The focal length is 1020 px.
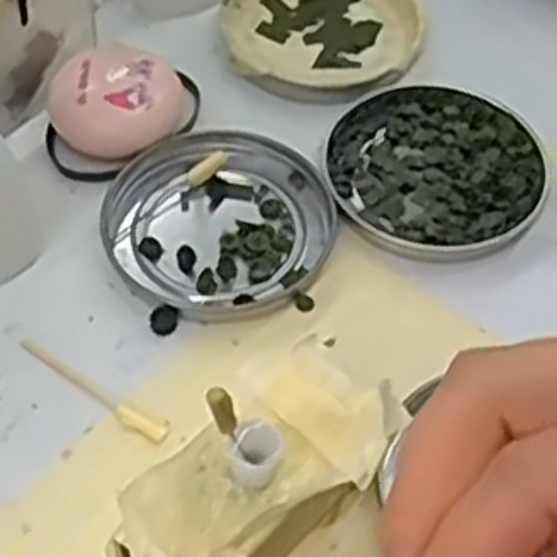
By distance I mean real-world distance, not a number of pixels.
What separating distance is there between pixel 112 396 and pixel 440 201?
13.8cm

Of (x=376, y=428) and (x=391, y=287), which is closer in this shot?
(x=376, y=428)

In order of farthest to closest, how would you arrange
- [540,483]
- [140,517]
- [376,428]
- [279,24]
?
[279,24] > [376,428] > [140,517] > [540,483]

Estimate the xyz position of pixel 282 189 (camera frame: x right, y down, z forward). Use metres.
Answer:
(0.001, -0.032, 0.376)

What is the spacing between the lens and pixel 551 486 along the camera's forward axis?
6.77 inches

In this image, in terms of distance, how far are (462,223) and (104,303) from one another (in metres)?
0.13

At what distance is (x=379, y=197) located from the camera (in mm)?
374

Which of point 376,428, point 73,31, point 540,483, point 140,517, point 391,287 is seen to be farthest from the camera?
point 73,31

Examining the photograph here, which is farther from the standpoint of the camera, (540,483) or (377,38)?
(377,38)

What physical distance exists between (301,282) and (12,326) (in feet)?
0.32

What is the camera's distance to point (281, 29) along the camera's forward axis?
429mm

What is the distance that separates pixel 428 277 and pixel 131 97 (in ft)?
0.44

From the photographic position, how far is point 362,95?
1.310ft

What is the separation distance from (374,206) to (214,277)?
0.217 ft

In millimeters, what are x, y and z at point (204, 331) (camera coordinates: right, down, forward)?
(-24, 18, 337)

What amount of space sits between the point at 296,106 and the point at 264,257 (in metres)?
0.07

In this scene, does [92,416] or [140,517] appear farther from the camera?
[92,416]

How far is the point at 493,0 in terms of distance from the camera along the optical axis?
45.0 cm

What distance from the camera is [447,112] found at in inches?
15.54

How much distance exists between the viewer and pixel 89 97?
39.1 centimetres

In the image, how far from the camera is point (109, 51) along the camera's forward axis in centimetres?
39.6

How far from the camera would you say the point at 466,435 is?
0.626ft

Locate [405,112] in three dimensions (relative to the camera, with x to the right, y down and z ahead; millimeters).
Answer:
(48, -63, 398)
